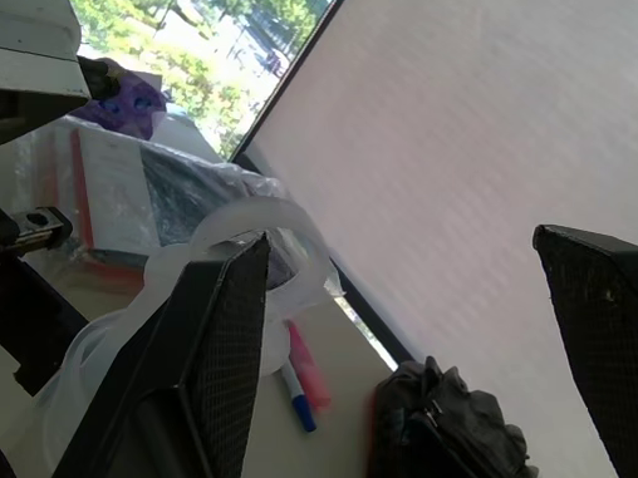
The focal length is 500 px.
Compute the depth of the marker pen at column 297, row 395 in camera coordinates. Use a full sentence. From where the picture was taken, the marker pen at column 297, row 395 is about 43.8 centimetres away.
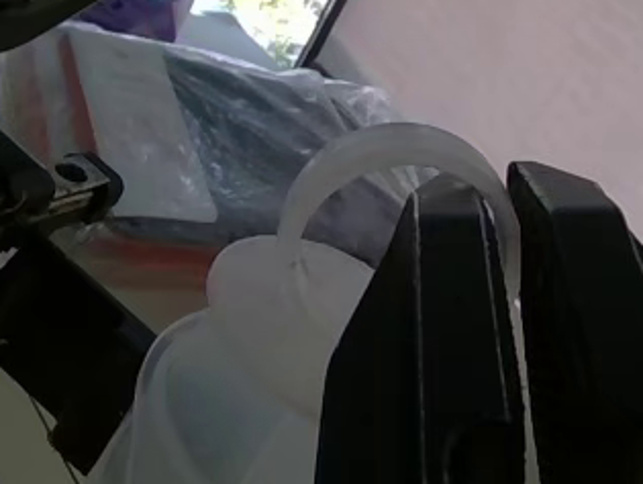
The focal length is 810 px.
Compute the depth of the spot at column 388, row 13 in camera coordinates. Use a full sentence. From where the picture was taken, the spot at column 388, row 13 is about 83.5 centimetres away.
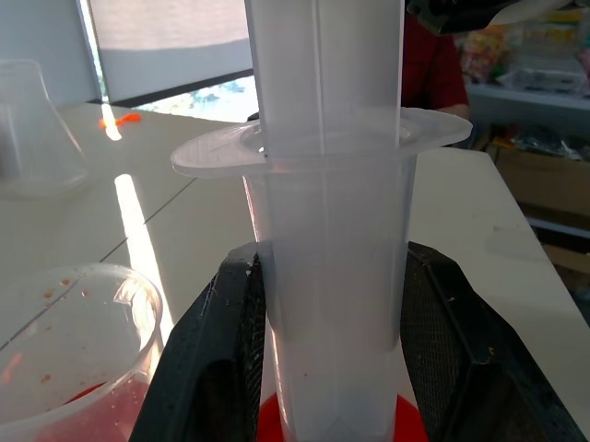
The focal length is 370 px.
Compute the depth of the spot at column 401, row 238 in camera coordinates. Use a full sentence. From where the picture was taken, the spot at column 401, row 238 is about 8.0 centimetres away.
